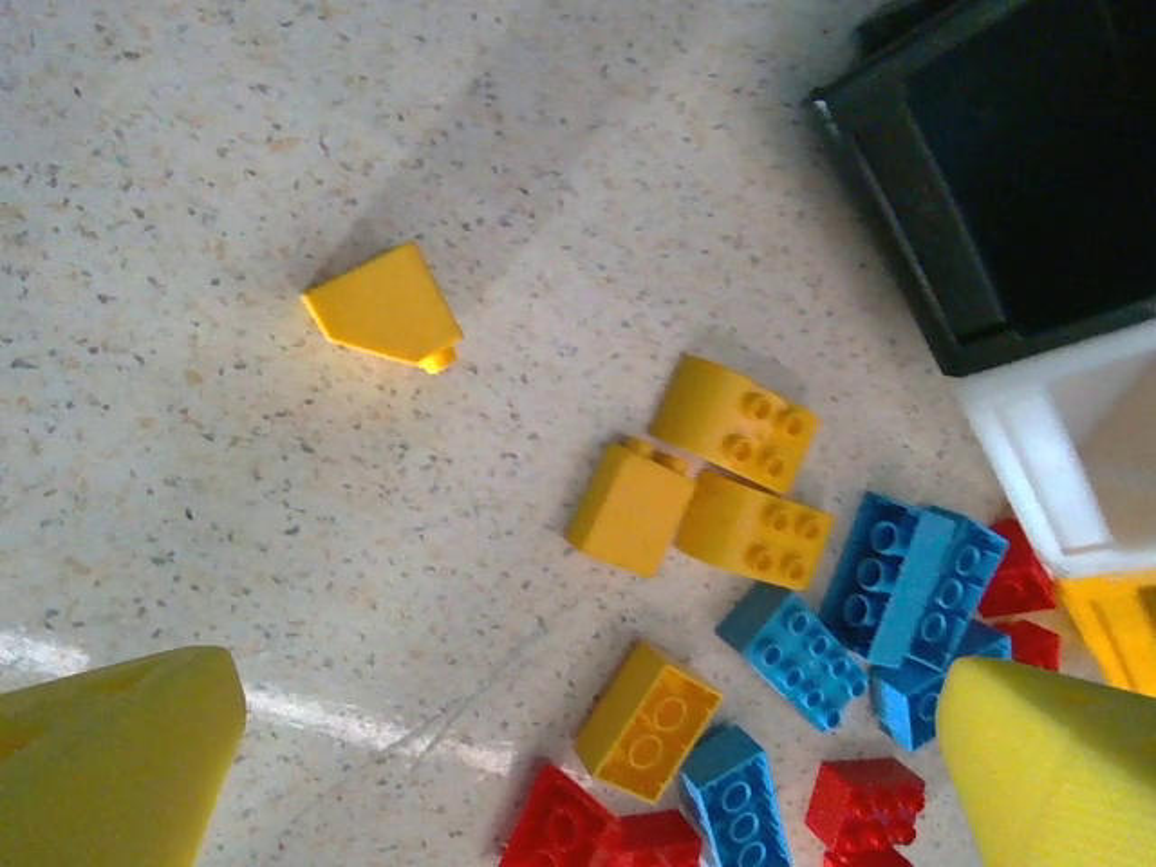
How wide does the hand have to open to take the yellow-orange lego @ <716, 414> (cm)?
It measures about 3.0cm.

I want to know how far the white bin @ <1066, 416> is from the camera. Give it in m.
Close to 0.273m.

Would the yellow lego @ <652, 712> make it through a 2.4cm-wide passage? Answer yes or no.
No

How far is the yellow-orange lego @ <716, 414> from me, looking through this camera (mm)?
Its depth is about 241mm.

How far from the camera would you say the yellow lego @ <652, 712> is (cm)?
Around 25.1cm.

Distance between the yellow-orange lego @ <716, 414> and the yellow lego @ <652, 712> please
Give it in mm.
It comes to 109mm.

